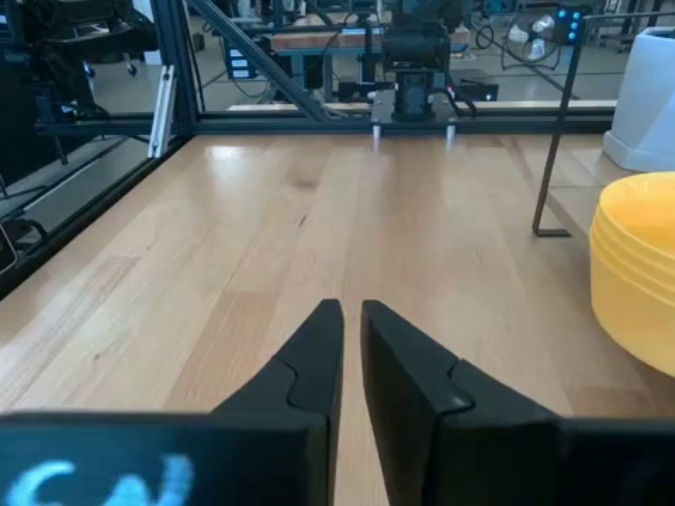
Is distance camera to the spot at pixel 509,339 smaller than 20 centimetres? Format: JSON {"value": false}
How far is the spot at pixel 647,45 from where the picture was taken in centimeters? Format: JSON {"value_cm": 52.0}
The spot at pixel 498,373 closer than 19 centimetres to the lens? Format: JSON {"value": false}
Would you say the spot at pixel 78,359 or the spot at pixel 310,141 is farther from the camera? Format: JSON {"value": "spot at pixel 310,141"}
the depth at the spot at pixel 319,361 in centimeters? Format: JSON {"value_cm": 7.2}
